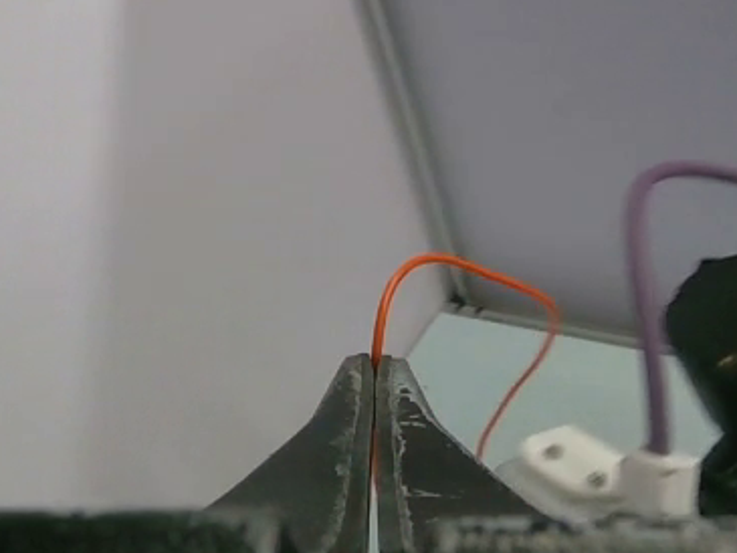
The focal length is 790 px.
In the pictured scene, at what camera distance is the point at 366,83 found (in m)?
0.921

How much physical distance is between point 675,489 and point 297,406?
67.2 cm

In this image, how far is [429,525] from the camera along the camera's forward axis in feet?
0.239

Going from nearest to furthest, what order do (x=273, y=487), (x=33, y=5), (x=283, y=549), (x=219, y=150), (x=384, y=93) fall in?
(x=283, y=549) < (x=273, y=487) < (x=33, y=5) < (x=219, y=150) < (x=384, y=93)

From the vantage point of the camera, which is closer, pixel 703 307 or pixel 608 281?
pixel 703 307

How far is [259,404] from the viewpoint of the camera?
2.747ft

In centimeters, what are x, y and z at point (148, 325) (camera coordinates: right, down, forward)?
(-19.7, 4.4, 70.9)

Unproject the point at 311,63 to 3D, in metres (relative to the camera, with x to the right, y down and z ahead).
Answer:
(-0.060, -0.227, 0.842)

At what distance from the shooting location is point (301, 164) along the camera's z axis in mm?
846

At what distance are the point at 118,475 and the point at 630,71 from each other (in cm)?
62.3

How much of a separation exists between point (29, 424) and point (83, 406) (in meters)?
0.049

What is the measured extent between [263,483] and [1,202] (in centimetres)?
56.8

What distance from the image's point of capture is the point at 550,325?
1018 mm

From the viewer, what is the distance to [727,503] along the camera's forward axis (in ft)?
1.005

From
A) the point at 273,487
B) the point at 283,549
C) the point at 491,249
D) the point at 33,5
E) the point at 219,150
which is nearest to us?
the point at 283,549

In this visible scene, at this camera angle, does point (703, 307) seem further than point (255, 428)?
No

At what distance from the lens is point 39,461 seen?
0.637 metres

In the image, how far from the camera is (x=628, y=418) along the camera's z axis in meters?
0.860

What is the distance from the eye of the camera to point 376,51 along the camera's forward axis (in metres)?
0.915

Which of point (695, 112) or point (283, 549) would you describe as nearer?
point (283, 549)

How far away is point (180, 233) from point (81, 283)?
0.110m

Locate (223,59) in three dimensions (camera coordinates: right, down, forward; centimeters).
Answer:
(-13.6, -20.3, 74.2)

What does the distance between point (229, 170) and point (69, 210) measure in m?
0.175
